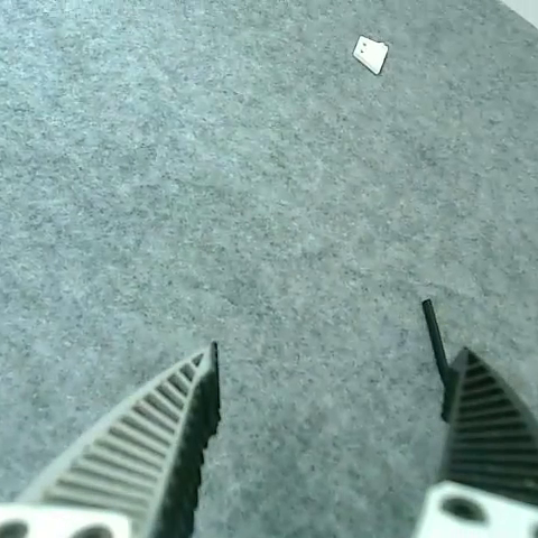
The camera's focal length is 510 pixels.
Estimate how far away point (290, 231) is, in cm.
19.7
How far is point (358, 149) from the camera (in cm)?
22.2
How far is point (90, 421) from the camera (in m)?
0.150
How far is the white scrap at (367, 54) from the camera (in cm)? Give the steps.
Real size ≈ 1.6 cm
Edges: (355, 49), (385, 61)
Apparent size = √((385 - 355)² + (61 - 49)²) = 32 px
Depth = focal length · real size / apparent size = 510 · 1.6 / 32 = 25.5 cm
